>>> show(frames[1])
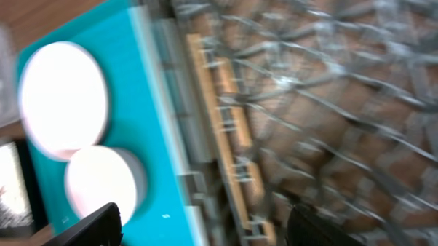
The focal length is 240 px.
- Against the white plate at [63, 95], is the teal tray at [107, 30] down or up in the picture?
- up
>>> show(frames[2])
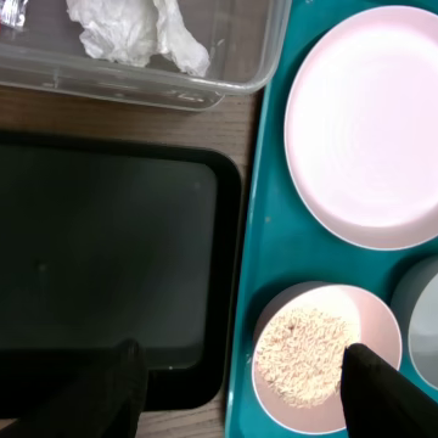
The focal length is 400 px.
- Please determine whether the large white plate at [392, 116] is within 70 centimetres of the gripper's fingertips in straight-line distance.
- yes
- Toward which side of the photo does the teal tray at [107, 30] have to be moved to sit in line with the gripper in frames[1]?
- right
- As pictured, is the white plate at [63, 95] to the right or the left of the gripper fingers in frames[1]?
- left
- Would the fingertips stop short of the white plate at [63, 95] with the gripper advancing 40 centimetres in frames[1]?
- no
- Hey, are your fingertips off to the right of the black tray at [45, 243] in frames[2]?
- yes
